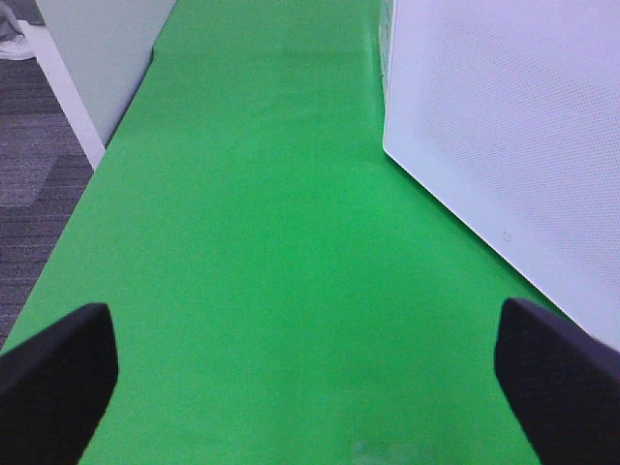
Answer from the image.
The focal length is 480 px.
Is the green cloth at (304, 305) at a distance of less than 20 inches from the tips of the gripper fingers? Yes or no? yes
